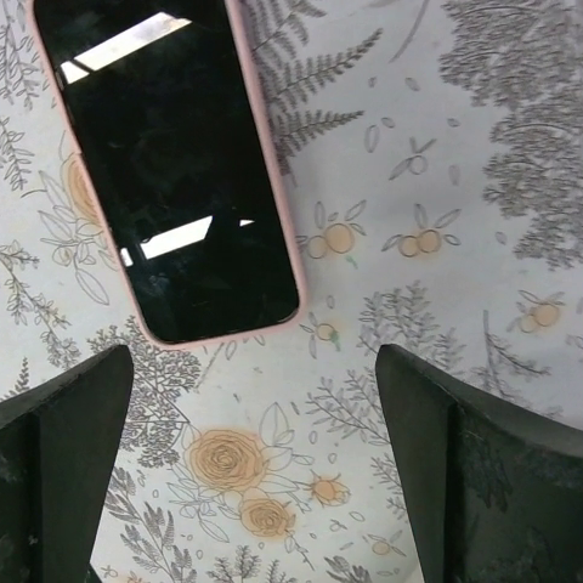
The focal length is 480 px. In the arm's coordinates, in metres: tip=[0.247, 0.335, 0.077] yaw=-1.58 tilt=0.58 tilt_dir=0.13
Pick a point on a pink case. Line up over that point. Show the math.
Pink case: pixel (293, 255)
Where the gripper would land: (263, 306)
Error right in the picture ≈ 0.012 m
Error up in the picture ≈ 0.022 m
Picture right, in the arm's axes = (cos(yaw), sin(yaw)) = (cos(-1.58), sin(-1.58)) = (-0.009, -1.000)
Picture up, in the arm's axes = (-sin(yaw), cos(yaw)) = (1.000, -0.009)
Move = error right × picture right + error up × picture up = 0.012 × (-0.009, -1.000) + 0.022 × (1.000, -0.009) = (0.022, -0.012) m
New position = tip + move = (0.247, 0.335) + (0.022, -0.012) = (0.269, 0.323) m
Length of the move = √(0.022² + (-0.012)²) = 0.025 m
Already lined up (within 0.02 m)? 0.025 ≥ 0.02, so no
